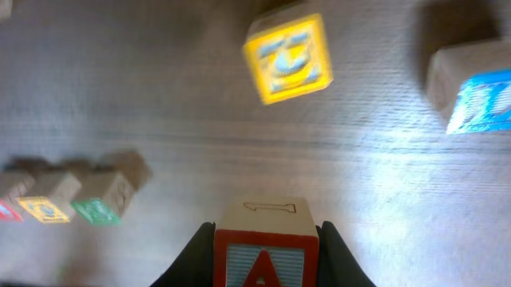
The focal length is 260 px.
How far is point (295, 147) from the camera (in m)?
0.18
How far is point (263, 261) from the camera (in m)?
0.07
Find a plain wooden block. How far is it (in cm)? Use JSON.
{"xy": [17, 180], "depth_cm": 22.0}
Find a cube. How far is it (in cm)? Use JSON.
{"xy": [45, 202], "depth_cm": 20.2}
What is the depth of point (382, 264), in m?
0.27
